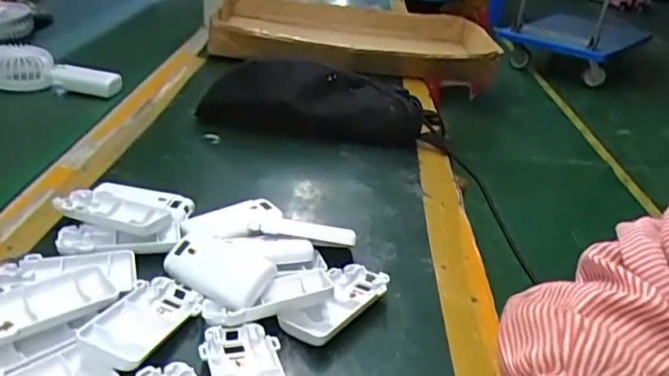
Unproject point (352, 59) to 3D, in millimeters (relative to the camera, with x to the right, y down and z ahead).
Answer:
(31, -230, 1014)

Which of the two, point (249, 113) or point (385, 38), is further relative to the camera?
point (385, 38)

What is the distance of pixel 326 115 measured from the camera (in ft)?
2.362

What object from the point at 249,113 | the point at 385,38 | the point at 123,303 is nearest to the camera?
the point at 123,303

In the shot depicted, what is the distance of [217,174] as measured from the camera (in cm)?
64.8

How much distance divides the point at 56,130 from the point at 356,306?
67.4 cm

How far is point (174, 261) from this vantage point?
0.447 m

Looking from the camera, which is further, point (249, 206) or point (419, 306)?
point (249, 206)

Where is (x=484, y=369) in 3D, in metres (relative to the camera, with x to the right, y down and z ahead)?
(0.106, 0.128, 0.400)

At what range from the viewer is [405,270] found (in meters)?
0.496

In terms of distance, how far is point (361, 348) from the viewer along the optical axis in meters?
0.408

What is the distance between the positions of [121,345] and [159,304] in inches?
2.42

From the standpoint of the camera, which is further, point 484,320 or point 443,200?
point 443,200

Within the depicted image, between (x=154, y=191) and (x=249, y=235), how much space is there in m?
0.117

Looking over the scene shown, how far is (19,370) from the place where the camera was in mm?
341

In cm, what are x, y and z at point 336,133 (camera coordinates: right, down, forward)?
(0.3, -7.0, 73.0)

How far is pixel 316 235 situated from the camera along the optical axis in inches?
18.97

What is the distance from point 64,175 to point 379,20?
981 mm

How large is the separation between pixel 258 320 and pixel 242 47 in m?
0.785

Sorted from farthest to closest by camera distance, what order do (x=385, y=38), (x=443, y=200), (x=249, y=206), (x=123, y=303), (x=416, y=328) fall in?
(x=385, y=38), (x=443, y=200), (x=249, y=206), (x=416, y=328), (x=123, y=303)

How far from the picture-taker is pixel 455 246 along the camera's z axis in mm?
534

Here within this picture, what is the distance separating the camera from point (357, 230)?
0.545 metres

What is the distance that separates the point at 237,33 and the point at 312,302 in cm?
75.6
